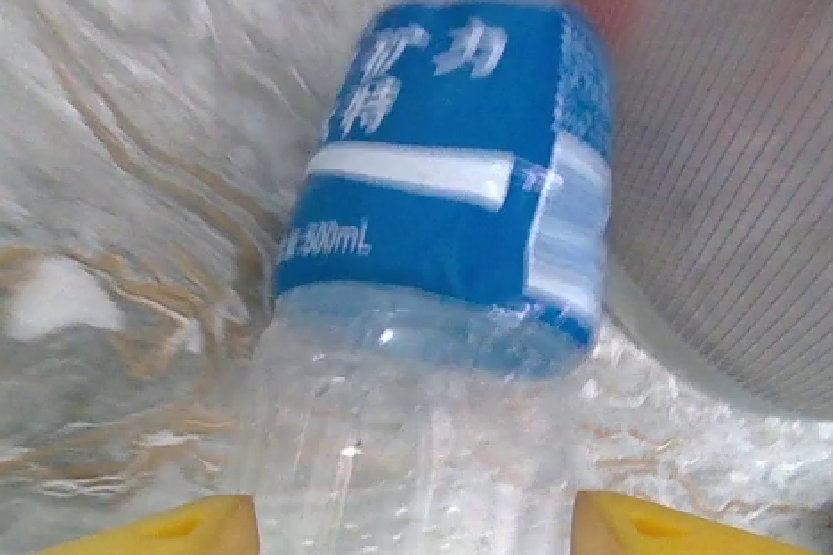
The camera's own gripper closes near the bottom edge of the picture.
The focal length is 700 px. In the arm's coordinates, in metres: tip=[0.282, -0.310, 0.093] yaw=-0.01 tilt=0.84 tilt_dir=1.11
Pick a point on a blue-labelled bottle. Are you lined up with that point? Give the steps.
Blue-labelled bottle: pixel (399, 454)
Going straight down, the gripper lands at: (269, 509)
Offset right in the picture ≈ 0.032 m
Offset up in the picture ≈ 0.012 m
Picture right, in the arm's axes = (cos(yaw), sin(yaw)) = (cos(-0.01), sin(-0.01)) = (1.000, -0.010)
Picture up, in the arm's axes = (-sin(yaw), cos(yaw)) = (0.010, 1.000)
Move = offset right × picture right + offset up × picture up = 0.032 × (1.000, -0.010) + 0.012 × (0.010, 1.000) = (0.032, 0.012) m
New position = tip + move = (0.282, -0.310) + (0.032, 0.012) = (0.314, -0.298) m
Length of the move = √(0.032² + 0.012²) = 0.034 m
Lined up (within 0.02 m)? 0.034 ≥ 0.02, so no
